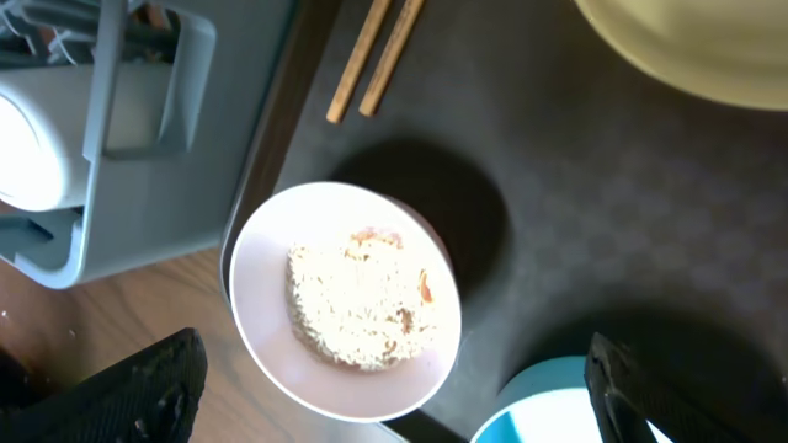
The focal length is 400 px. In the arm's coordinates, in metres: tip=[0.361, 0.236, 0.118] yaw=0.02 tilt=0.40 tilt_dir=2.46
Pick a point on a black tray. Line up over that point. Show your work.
Black tray: at (595, 183)
Spot straight below the gripper: (448, 271)
Gap right in the picture ≈ 0.061 m
Gap up in the picture ≈ 0.035 m
Picture right, in the arm's axes = (cos(yaw), sin(yaw)) = (cos(0.02), sin(0.02)) = (1.000, 0.020)
Picture up, in the arm's axes = (-sin(yaw), cos(yaw)) = (-0.020, 1.000)
Move = gap right * picture right + gap up * picture up = 0.061 * (1.000, 0.020) + 0.035 * (-0.020, 1.000) = (0.060, 0.036) m
Target = tip + move = (0.361, 0.236) + (0.060, 0.036) = (0.421, 0.272) m
Length of the move = sqrt(0.060^2 + 0.036^2) = 0.070 m
Lined up already (within 0.02 m)? 0.070 >= 0.02, so no
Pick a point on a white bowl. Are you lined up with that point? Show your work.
White bowl: at (313, 214)
Spot straight below the gripper: (448, 271)
Gap right in the picture ≈ -0.079 m
Gap up in the picture ≈ 0.016 m
Picture right, in the arm's axes = (cos(yaw), sin(yaw)) = (cos(0.02), sin(0.02)) = (1.000, 0.020)
Picture up, in the arm's axes = (-sin(yaw), cos(yaw)) = (-0.020, 1.000)
Move = gap right * picture right + gap up * picture up = -0.079 * (1.000, 0.020) + 0.016 * (-0.020, 1.000) = (-0.079, 0.014) m
Target = tip + move = (0.361, 0.236) + (-0.079, 0.014) = (0.282, 0.250) m
Length of the move = sqrt((-0.079)^2 + 0.014^2) = 0.080 m
Lined up (within 0.02 m)? 0.080 >= 0.02, so no
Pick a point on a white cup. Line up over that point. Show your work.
White cup: at (44, 92)
Spot straight below the gripper: (448, 271)
Gap right in the picture ≈ -0.151 m
Gap up in the picture ≈ 0.072 m
Picture right, in the arm's axes = (cos(yaw), sin(yaw)) = (cos(0.02), sin(0.02)) = (1.000, 0.020)
Picture up, in the arm's axes = (-sin(yaw), cos(yaw)) = (-0.020, 1.000)
Move = gap right * picture right + gap up * picture up = -0.151 * (1.000, 0.020) + 0.072 * (-0.020, 1.000) = (-0.152, 0.069) m
Target = tip + move = (0.361, 0.236) + (-0.152, 0.069) = (0.209, 0.305) m
Length of the move = sqrt((-0.152)^2 + 0.069^2) = 0.167 m
Lined up already (within 0.02 m)? 0.167 >= 0.02, so no
